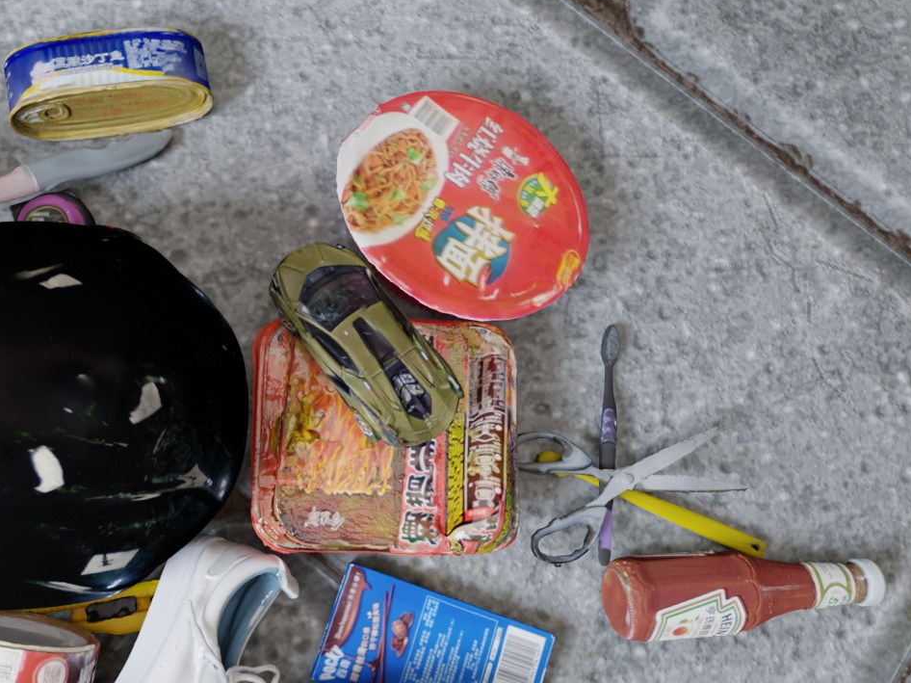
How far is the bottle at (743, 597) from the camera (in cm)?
64.9
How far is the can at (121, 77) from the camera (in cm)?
65.7
